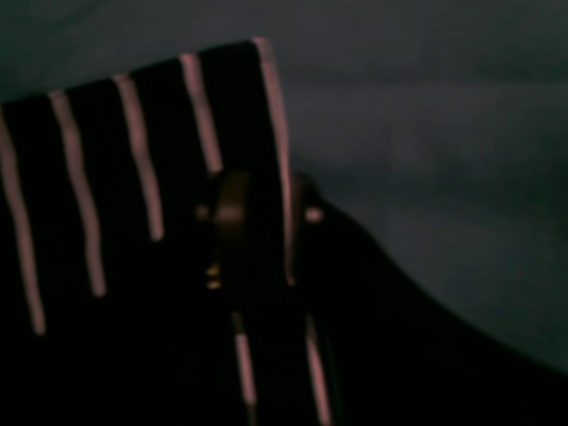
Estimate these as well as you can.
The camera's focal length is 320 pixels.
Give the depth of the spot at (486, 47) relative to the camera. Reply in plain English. Looking through the camera, the spot at (486, 47) is about 10.7 cm away.
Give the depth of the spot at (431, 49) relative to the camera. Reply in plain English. Looking through the camera, the spot at (431, 49) is about 10.7 cm away.
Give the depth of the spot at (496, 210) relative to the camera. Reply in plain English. Looking through the camera, the spot at (496, 210) is about 10.6 cm away.
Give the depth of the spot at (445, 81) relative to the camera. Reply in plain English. Looking through the camera, the spot at (445, 81) is about 10.7 cm away.
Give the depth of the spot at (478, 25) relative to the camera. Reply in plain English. Looking through the camera, the spot at (478, 25) is about 10.6 cm away.
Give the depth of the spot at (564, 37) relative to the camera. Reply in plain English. Looking through the camera, the spot at (564, 37) is about 10.6 cm away.
